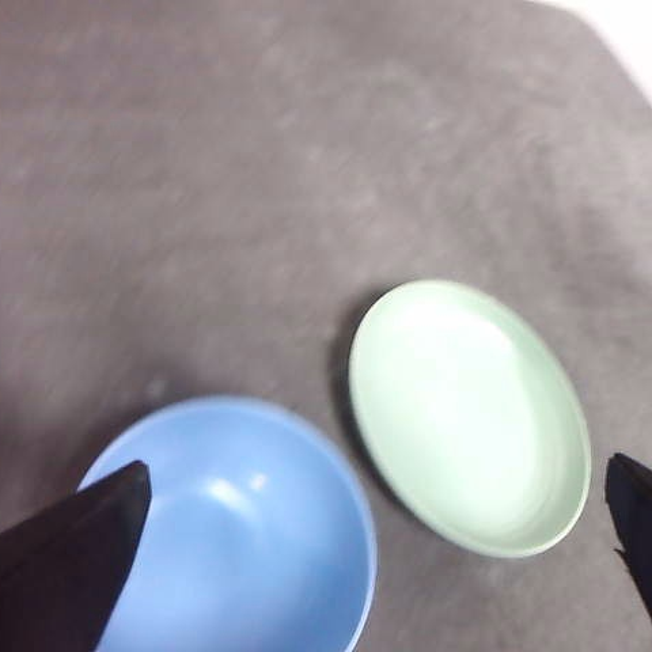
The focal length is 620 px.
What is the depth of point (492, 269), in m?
0.559
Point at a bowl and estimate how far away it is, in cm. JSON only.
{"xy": [241, 531], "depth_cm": 32.3}
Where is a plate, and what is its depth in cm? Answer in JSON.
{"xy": [466, 416], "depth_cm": 44.0}
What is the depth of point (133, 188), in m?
0.400
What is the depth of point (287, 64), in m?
0.552
